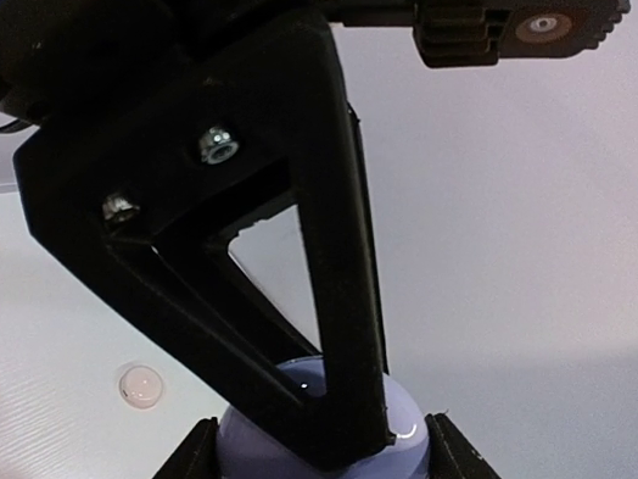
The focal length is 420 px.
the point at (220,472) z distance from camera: 3.2 inches
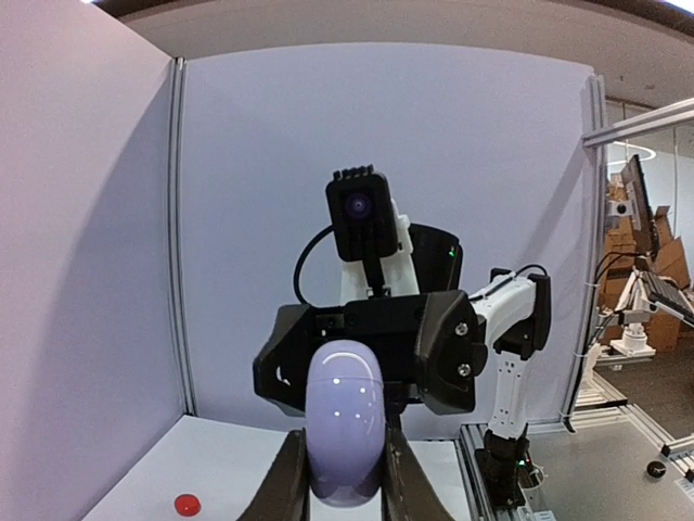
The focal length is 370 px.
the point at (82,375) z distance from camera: 21.2 inches
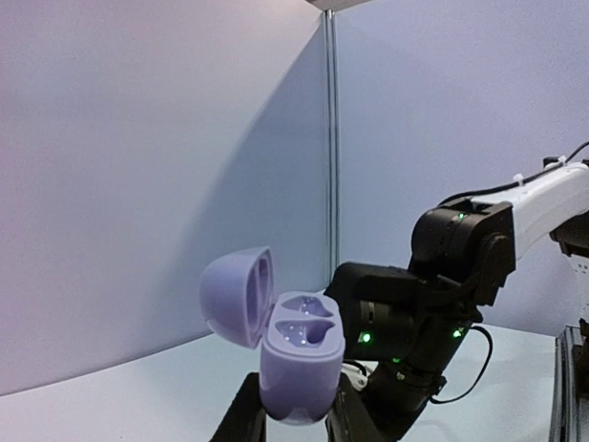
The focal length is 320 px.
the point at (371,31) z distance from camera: 34.5 inches
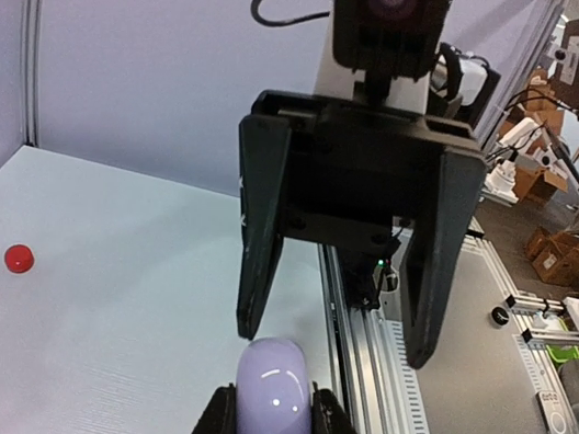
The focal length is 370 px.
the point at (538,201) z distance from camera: 155.6 inches
